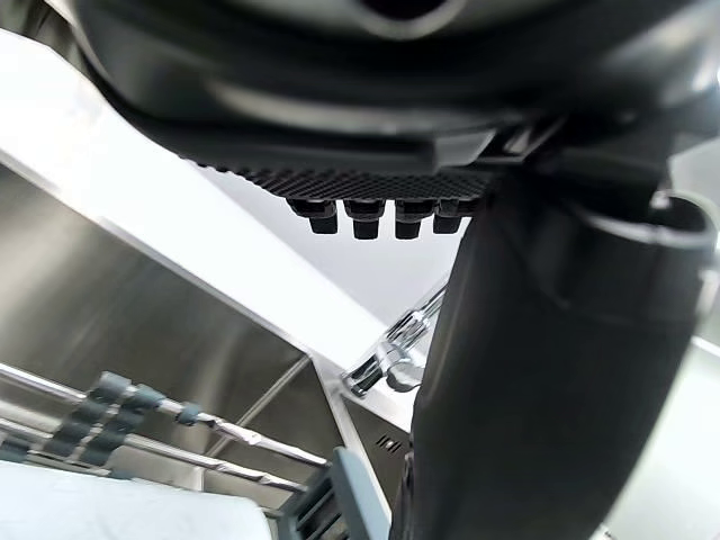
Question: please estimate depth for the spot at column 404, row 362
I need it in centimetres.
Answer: 42.1 cm

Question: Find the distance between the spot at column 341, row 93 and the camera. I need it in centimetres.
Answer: 4.4 cm

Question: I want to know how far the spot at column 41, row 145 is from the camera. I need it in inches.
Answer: 14.6 in

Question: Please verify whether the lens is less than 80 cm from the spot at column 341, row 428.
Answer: yes

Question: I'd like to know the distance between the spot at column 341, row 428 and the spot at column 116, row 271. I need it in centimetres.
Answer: 25.7 cm

